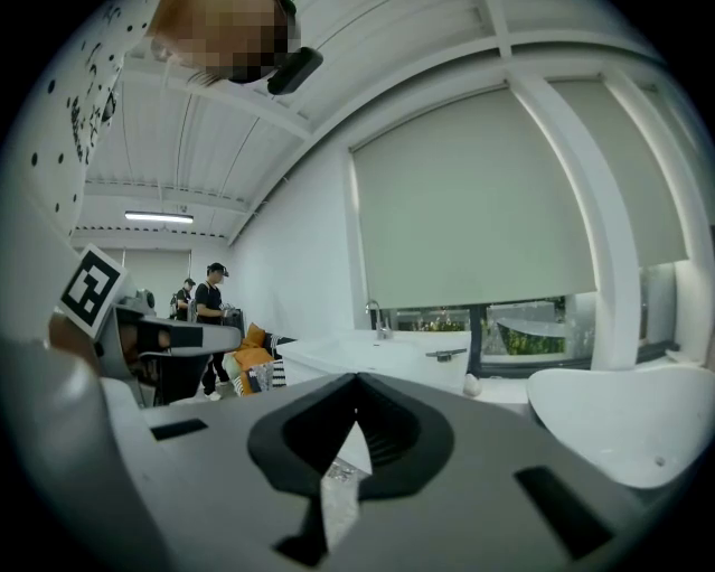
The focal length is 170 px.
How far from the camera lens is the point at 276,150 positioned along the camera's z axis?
4.226ft

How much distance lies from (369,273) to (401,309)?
264 millimetres

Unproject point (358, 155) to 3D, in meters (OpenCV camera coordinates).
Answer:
(0.008, -0.892, 0.985)

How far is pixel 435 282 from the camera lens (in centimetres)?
78.6

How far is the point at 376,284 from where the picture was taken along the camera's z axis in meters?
0.933

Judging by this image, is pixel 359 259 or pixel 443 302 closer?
pixel 443 302

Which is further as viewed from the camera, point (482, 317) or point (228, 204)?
point (228, 204)

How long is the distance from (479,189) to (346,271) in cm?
87.0

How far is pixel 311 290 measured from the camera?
121.6 cm

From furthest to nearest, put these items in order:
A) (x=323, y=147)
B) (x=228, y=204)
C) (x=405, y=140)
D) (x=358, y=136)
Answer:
(x=228, y=204) > (x=323, y=147) > (x=358, y=136) > (x=405, y=140)

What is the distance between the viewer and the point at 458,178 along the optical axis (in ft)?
2.346

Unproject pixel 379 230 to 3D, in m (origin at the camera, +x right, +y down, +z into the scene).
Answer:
(0.126, -0.316, 0.922)

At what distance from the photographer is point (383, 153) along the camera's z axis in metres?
0.904

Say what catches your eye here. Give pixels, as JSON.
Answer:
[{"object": "sink counter", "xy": [368, 358]}]

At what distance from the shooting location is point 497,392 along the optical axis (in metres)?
0.320

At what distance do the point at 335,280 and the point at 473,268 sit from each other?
0.801 meters

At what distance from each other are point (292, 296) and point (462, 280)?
3.932ft

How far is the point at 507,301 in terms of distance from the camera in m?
0.628
